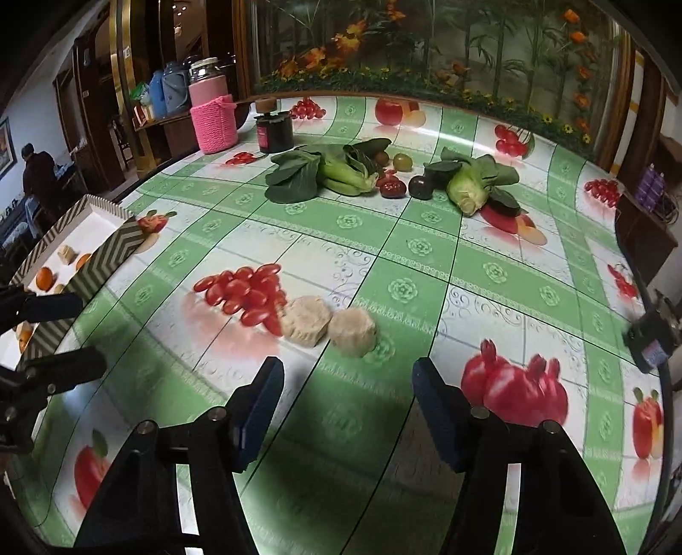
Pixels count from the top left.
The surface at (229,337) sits 15.5 cm from the camera.
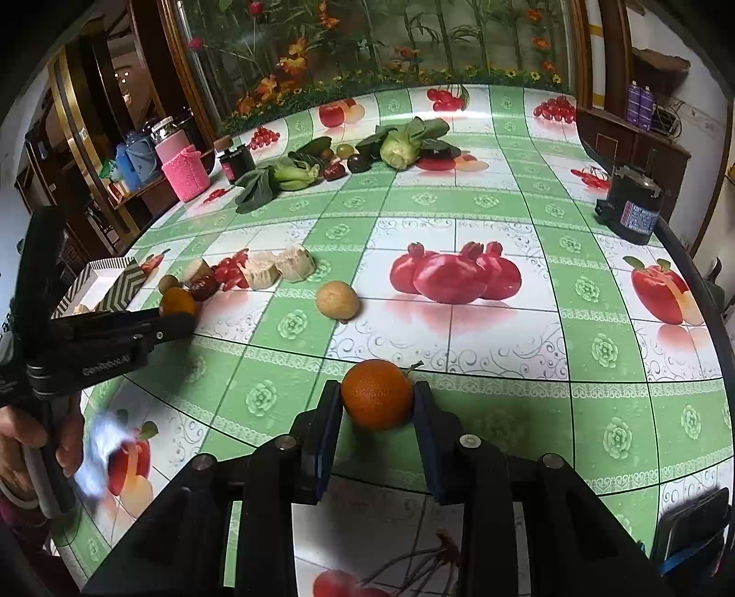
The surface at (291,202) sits 29.8 cm from the camera.
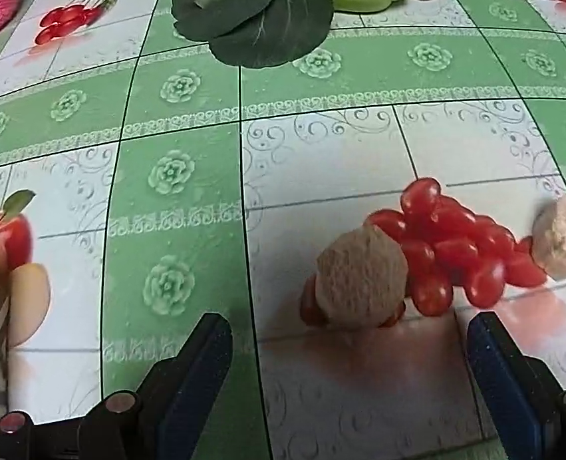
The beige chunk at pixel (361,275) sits 11.9 cm from the camera.
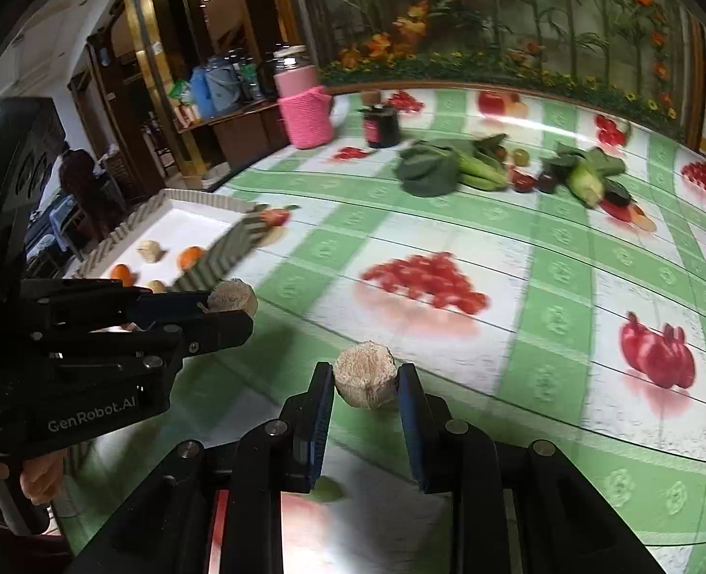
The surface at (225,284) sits 15.7 cm from the camera.
